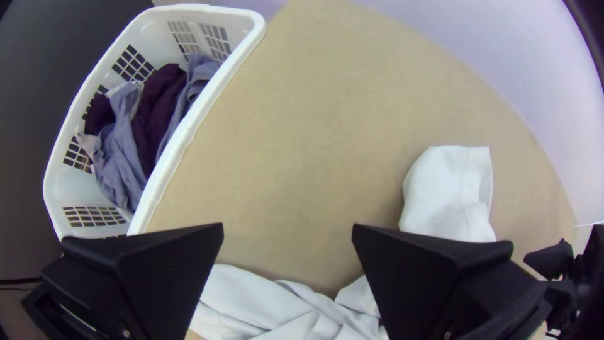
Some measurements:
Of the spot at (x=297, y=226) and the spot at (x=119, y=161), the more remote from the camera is the spot at (x=119, y=161).
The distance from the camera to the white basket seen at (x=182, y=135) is 24.8 cm.
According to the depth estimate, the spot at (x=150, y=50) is 43.0 cm from the camera.
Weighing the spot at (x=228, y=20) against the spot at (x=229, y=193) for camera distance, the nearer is the spot at (x=229, y=193).
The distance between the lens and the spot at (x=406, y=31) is 28.1 cm.
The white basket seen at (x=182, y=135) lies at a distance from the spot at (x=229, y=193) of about 9.6 cm.
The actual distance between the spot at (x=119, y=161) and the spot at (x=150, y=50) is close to 35.0 cm.
